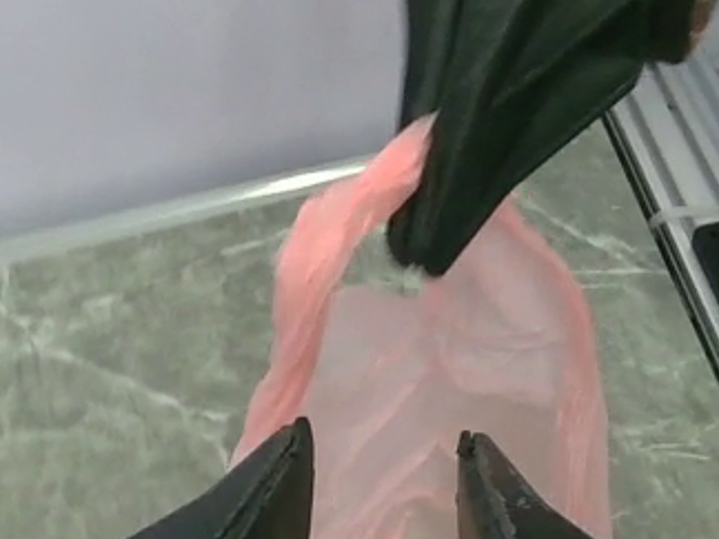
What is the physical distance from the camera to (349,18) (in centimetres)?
65.9

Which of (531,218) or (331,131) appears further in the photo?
(331,131)

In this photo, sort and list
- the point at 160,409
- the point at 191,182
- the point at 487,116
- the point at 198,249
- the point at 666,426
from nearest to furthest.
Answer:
the point at 487,116 → the point at 666,426 → the point at 160,409 → the point at 198,249 → the point at 191,182

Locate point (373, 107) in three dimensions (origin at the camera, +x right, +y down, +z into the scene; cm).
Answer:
(1.3, -13.1, 72.4)

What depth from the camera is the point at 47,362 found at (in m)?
0.639

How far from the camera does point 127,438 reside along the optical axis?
58.9 cm

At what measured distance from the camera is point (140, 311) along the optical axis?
65.2cm

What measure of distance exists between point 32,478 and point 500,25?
0.516m

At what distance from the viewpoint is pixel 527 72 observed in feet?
0.603

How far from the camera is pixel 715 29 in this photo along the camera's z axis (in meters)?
0.715

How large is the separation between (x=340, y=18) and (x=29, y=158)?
0.889 ft

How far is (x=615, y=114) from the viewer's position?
0.687 metres

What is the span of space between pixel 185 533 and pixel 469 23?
0.114 m

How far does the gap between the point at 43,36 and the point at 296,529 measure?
1.896 feet

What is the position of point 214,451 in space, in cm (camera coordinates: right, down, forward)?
(-9.5, 12.0, 57.1)

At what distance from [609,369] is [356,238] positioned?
423mm

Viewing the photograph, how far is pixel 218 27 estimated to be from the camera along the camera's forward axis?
0.649m

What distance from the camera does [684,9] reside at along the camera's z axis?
0.198m

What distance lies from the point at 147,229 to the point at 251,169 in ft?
0.352

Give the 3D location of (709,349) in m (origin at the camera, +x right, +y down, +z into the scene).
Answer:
(0.230, 0.052, 0.554)

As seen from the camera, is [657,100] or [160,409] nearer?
[160,409]

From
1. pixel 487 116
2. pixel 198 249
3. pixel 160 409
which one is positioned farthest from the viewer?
pixel 198 249

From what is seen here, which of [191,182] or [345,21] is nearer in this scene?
[345,21]
